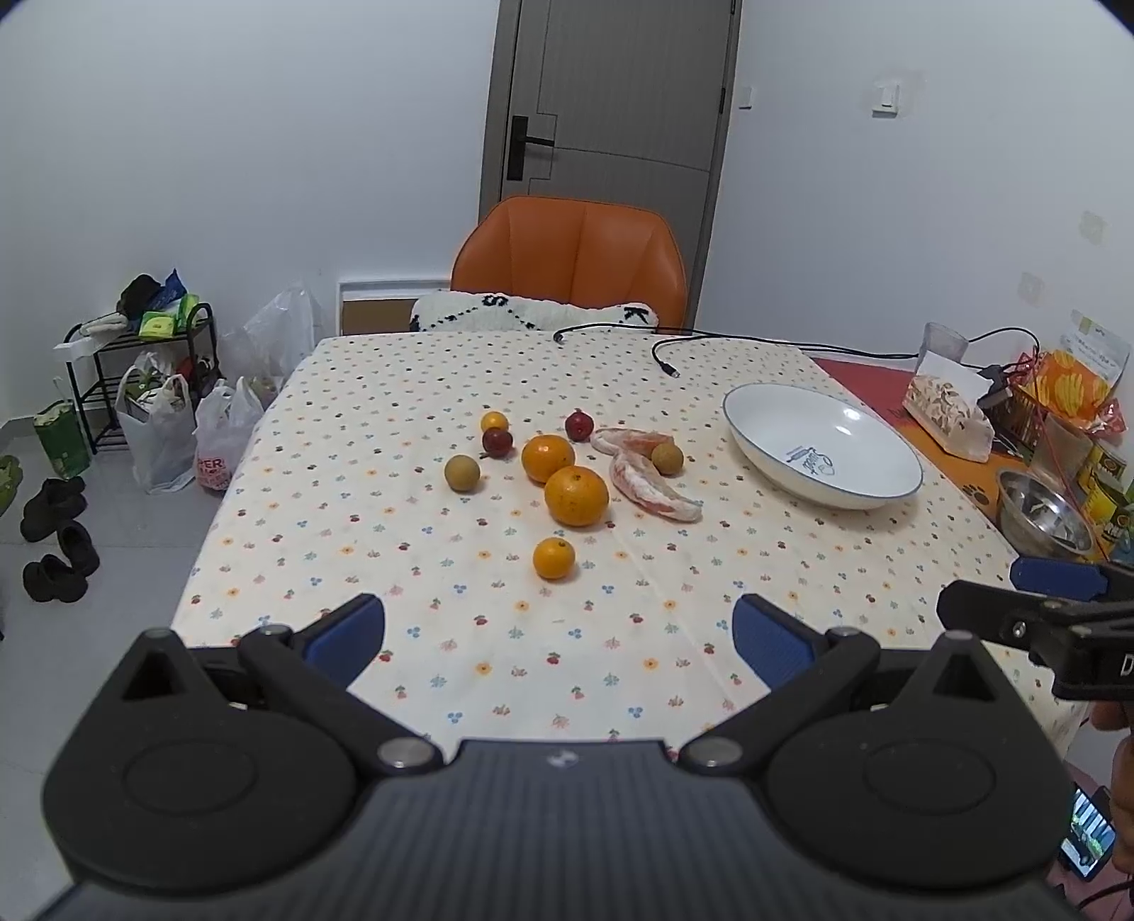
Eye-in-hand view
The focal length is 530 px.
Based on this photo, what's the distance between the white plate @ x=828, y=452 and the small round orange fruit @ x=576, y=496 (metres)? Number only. 0.300
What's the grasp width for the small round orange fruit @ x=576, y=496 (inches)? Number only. 1.7
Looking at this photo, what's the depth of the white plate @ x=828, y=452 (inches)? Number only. 19.2
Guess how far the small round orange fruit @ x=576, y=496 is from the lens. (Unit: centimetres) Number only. 34.7
